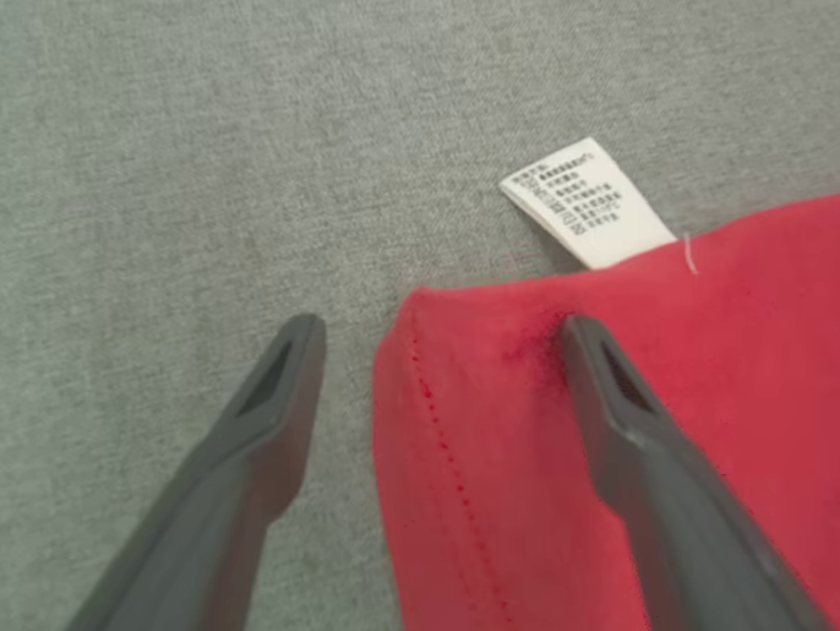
* **the white care label at pixel (589, 205) span across:** 29 mm.
